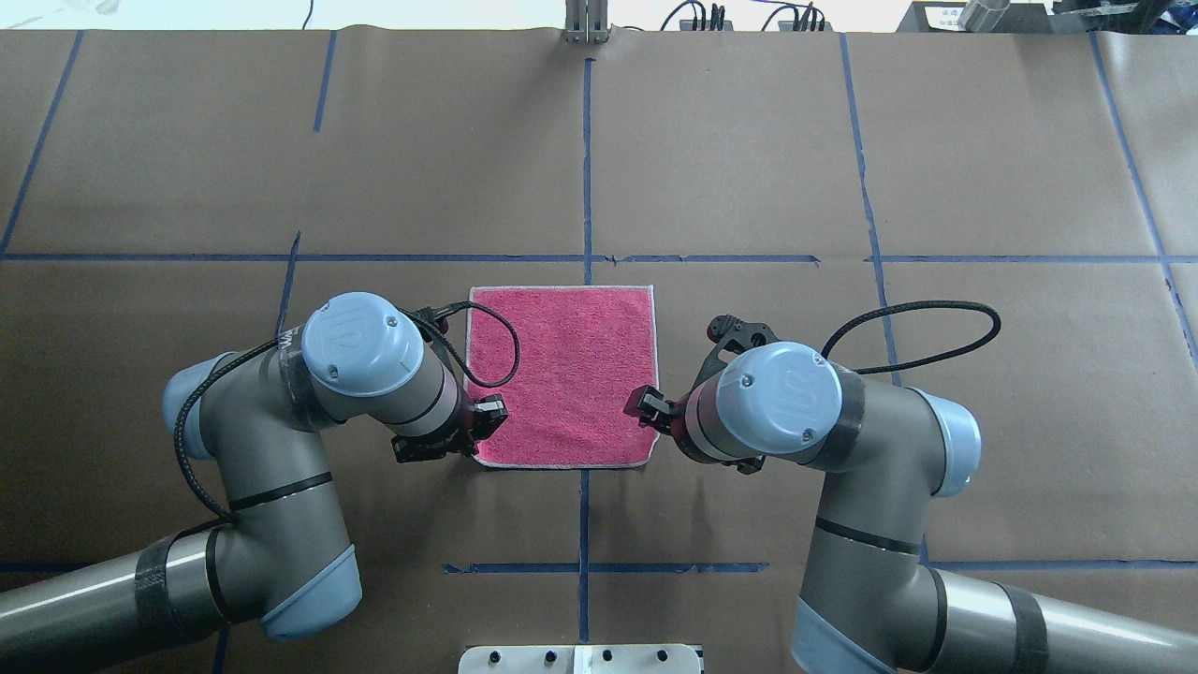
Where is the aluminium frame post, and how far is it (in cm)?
(586, 21), 99.2 cm
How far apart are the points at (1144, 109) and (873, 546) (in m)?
0.957
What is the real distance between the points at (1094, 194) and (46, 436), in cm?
142.7
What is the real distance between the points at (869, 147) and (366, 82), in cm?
76.1
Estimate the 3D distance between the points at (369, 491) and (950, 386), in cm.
73.5
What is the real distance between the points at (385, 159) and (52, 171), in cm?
47.1
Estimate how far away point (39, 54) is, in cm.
101.5
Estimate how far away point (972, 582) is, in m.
0.475
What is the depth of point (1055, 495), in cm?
78.9
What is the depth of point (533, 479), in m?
0.790
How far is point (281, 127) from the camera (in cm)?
97.1
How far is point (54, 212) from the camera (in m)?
0.907
